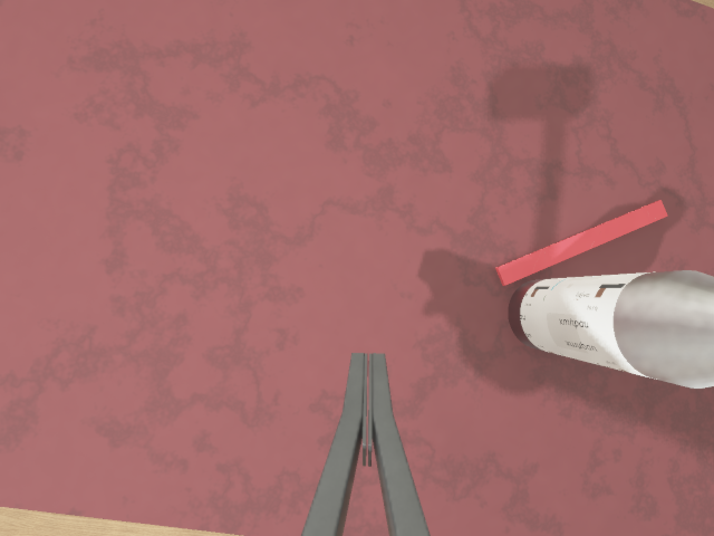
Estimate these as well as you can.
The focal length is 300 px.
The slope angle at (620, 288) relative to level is 90°.
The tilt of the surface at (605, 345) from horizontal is 90°.
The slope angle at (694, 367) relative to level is 63°.
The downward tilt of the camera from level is 81°.
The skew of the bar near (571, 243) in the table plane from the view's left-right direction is 21°.
